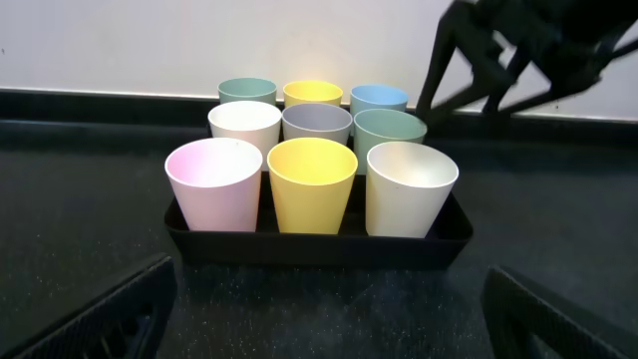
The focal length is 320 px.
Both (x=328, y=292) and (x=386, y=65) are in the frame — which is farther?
(x=386, y=65)

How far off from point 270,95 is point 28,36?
38.6cm

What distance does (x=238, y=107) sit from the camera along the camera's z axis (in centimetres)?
37.9

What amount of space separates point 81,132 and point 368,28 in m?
0.47

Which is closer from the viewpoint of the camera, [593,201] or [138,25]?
[593,201]

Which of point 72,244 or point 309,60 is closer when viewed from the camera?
point 72,244

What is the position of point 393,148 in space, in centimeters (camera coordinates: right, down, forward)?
(7.7, -3.1, 31.2)

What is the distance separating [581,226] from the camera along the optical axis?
1.197 ft

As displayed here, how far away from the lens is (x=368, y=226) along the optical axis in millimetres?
316

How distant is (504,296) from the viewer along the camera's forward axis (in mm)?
85

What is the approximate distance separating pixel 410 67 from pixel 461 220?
311 mm

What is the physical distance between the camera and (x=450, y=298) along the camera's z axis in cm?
27.6

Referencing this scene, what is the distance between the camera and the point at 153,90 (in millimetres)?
527

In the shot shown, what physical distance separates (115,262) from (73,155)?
23.3cm

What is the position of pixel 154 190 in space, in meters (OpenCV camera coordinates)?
(-0.186, 0.012, 0.376)

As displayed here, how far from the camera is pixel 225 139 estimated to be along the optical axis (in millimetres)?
288

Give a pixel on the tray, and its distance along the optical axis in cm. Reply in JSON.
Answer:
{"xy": [319, 247], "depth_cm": 27.8}

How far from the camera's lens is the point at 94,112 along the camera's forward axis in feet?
1.67
